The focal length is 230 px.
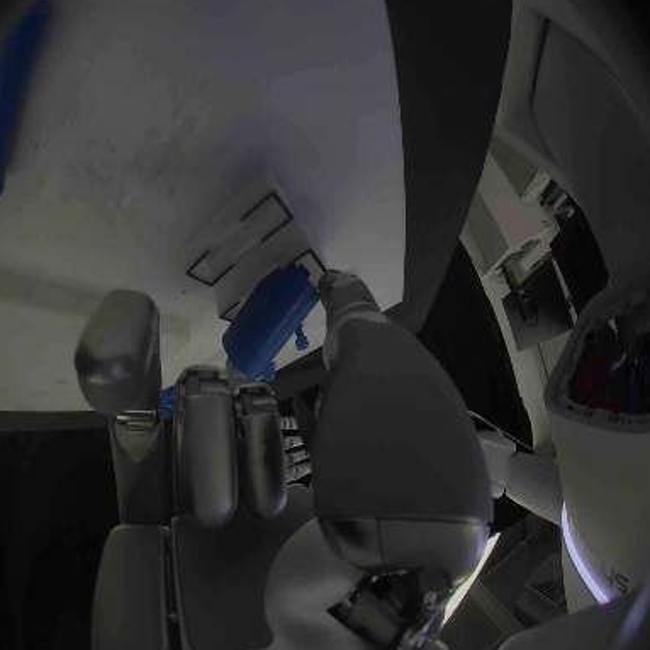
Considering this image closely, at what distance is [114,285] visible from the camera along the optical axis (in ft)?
0.289

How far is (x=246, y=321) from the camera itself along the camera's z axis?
0.115 metres

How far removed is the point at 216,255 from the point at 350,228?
0.284ft

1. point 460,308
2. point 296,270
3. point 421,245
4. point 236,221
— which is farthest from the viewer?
point 460,308

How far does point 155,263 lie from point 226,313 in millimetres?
48

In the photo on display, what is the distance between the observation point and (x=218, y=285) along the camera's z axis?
0.116m

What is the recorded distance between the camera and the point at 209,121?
0.202 feet

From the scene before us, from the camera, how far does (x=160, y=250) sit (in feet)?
0.300

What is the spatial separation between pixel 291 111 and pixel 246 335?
0.280ft

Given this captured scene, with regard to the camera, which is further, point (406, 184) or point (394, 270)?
point (394, 270)

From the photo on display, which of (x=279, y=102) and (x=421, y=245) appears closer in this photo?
(x=279, y=102)

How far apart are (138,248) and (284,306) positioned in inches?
3.05

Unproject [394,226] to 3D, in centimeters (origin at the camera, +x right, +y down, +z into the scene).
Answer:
(5.4, -6.0, 16.7)

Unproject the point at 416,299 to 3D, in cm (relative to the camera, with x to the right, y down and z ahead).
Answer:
(15.3, -3.6, 37.0)

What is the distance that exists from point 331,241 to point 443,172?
89 millimetres

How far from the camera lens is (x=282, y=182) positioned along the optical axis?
9.8 centimetres

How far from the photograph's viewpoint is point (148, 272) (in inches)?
3.79

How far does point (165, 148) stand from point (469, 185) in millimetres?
205

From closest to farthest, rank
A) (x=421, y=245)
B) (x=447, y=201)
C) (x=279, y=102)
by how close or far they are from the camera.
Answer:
(x=279, y=102), (x=447, y=201), (x=421, y=245)

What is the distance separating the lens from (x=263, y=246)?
0.357ft

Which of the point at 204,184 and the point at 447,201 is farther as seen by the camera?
the point at 447,201

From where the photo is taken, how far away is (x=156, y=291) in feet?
0.361

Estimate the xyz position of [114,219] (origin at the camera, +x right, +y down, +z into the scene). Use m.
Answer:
(-0.084, -0.038, 0.065)
